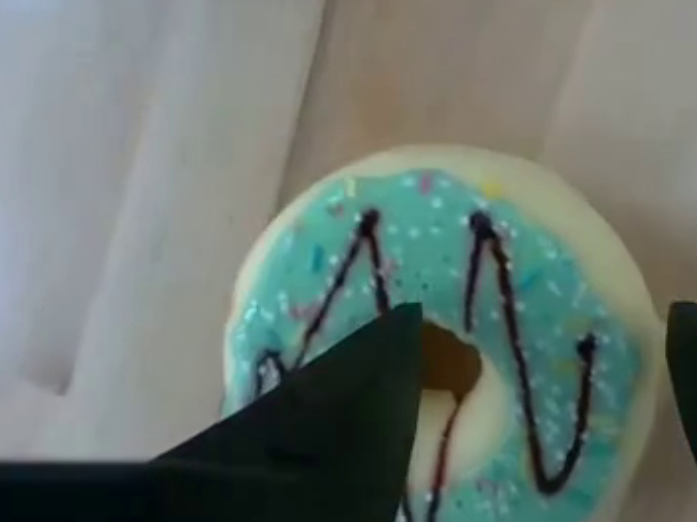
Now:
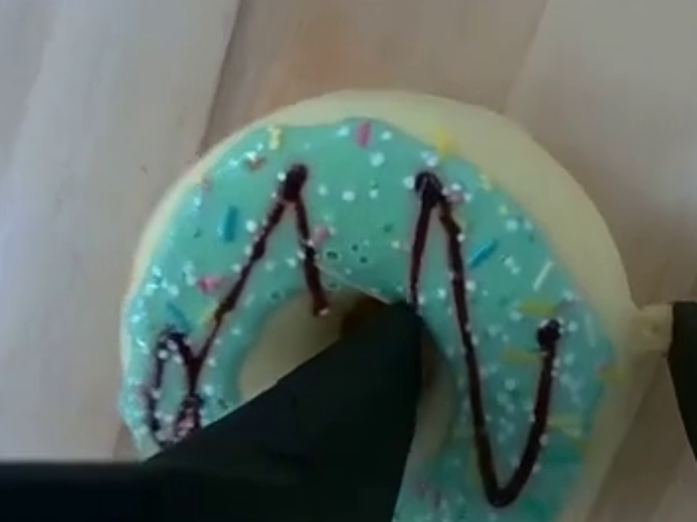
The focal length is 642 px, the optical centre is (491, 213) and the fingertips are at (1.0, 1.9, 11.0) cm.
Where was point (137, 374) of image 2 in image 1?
[239, 388]
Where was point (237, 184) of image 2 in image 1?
[322, 226]
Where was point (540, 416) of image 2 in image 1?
[582, 416]
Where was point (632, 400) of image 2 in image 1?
[656, 401]
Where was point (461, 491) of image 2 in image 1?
[514, 482]
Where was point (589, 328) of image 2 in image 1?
[620, 340]
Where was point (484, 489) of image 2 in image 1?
[535, 480]
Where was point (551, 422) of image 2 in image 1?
[591, 421]
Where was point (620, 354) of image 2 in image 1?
[648, 362]
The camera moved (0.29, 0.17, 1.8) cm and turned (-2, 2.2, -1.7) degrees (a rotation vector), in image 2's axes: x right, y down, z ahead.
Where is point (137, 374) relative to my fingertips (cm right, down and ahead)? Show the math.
In image 1: (239, 388)
Lens distortion: small
With the camera's turn undone = (239, 388) rotated by (2, -2.2, 1.7) degrees = (208, 359)
Disparity in x = 208 - 137 = 71 px
Pixels from centre = 208 - 491 = -283 px
Depth = (focal length * move right - pixels from centre * move ahead) / disparity = (642 * 0.29 - (-283) * 1.8) / 71 = (186.18 - (-509.4)) / 71 = 695.58 / 71 = 9.8 cm
Right of the camera = (x - centre x) * depth / focal length = (137 - 491) * 9.8 / 642 = -5.4 cm
Down from the camera = (y - centre y) * depth / focal length = (374 - 213) * 9.8 / 642 = 2.5 cm
Offset = (right, down, depth) - fingertips = (-5.4, 2.5, 9.8) - (1.0, 1.9, 11.0) = (-6.4, 0.6, -1.2) cm
Between the fingers? no
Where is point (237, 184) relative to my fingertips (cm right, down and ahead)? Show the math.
In image 1: (322, 226)
Lens distortion: small
With the camera's turn undone = (322, 226) rotated by (2, -2.2, 1.7) degrees = (295, 198)
Disparity in x = 295 - 237 = 58 px
Pixels from centre = 295 - 491 = -196 px
Depth = (focal length * move right - pixels from centre * move ahead) / disparity = (642 * 0.29 - (-196) * 1.8) / 58 = (186.18 - (-352.8)) / 58 = 538.98 / 58 = 9.3 cm
Right of the camera = (x - centre x) * depth / focal length = (237 - 491) * 9.3 / 642 = -3.7 cm
Down from the camera = (y - centre y) * depth / focal length = (184 - 213) * 9.3 / 642 = -0.4 cm
Offset = (right, down, depth) - fingertips = (-3.7, -0.4, 9.3) - (1.0, 1.9, 11.0) = (-4.7, -2.3, -1.7) cm
Between the fingers? no
